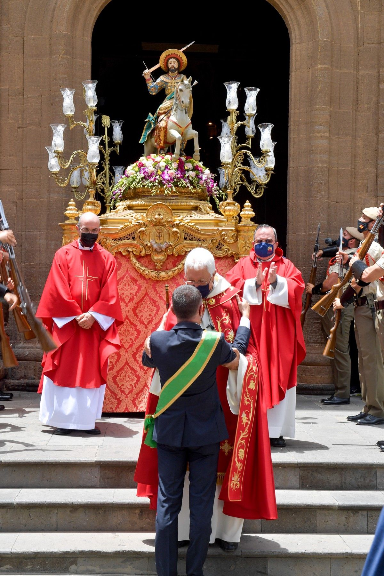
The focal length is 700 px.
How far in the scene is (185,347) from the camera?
367 cm

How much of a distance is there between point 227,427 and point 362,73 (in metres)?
6.15

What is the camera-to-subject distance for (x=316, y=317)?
860cm

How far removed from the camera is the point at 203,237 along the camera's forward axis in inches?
277

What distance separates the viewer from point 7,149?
8.70 metres

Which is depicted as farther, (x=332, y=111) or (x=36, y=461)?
(x=332, y=111)

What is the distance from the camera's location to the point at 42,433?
6035 mm

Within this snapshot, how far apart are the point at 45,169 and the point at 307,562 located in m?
5.86

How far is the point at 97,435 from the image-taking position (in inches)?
236

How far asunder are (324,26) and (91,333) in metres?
5.13

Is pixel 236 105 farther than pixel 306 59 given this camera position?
No

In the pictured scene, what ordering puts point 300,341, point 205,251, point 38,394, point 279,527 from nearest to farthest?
point 205,251 < point 279,527 < point 300,341 < point 38,394

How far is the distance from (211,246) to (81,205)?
2428 millimetres

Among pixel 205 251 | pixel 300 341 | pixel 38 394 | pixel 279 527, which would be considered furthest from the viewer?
pixel 38 394

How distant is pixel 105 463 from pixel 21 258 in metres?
4.24

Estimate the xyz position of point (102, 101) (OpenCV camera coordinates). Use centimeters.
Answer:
(-139, -289, 1087)

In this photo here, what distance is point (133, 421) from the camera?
660 centimetres

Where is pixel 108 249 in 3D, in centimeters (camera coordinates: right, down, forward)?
(-82, -38, 691)

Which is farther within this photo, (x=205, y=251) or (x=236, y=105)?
(x=236, y=105)

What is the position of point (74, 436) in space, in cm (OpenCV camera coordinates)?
(-100, 126, 595)

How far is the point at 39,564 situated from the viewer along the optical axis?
4.33 m

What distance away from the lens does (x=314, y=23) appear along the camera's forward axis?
882 centimetres

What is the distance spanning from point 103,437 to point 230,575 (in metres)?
1.96
